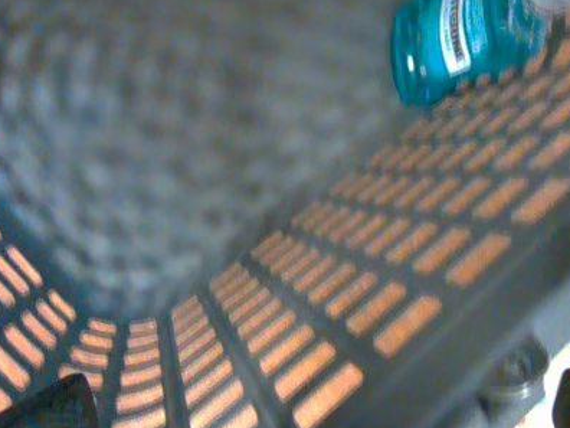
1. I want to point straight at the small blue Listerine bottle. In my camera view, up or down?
Up
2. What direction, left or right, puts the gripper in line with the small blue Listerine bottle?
Right
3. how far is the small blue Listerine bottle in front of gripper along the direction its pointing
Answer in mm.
Approximately 237 mm
